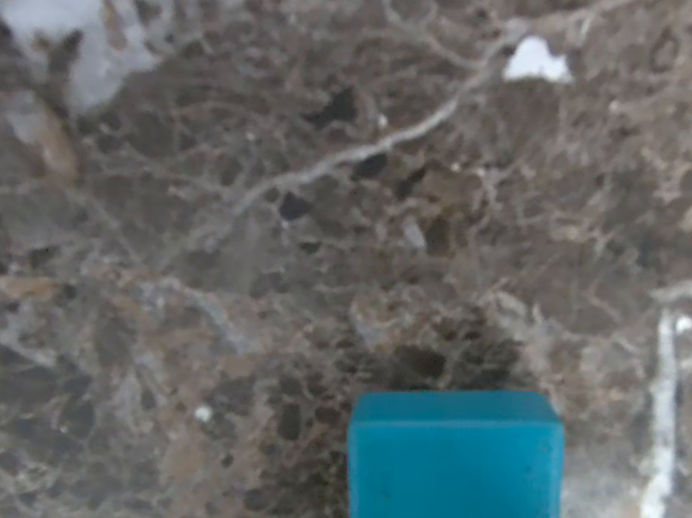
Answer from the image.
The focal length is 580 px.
Point (219, 165) is at a depth of 4 inches.
Point (561, 176) is at a depth of 3 inches.
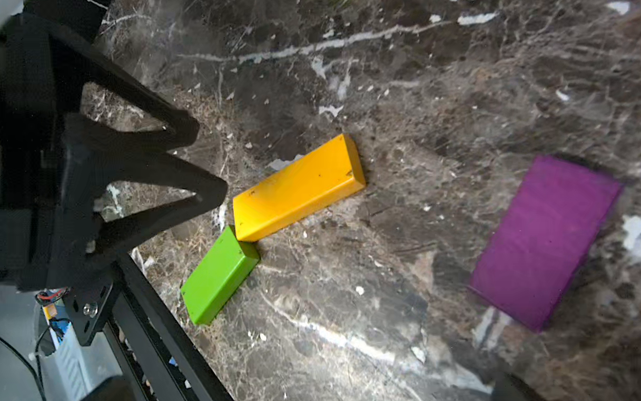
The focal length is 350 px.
Point (211, 153) is at a depth of 11 inches.
Point (302, 20) is at a depth of 10 inches.
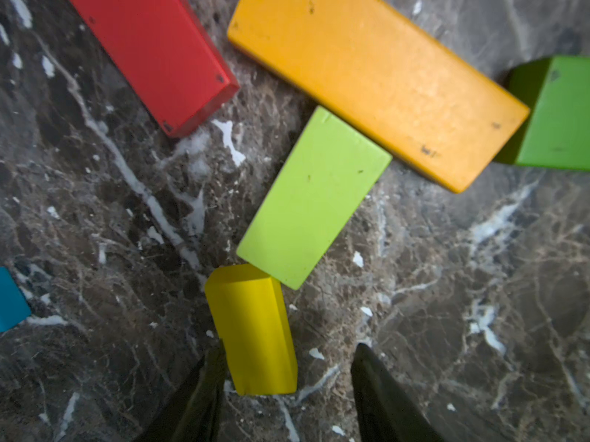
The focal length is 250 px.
Point (480, 397) is at a depth of 5 inches.
Point (475, 413) is at a depth of 5 inches.
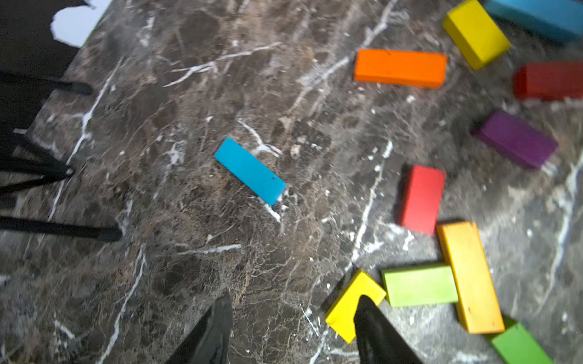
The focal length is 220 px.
Point (54, 44) is at a depth of 13 inches.
Point (263, 339) is at a depth of 10 inches.
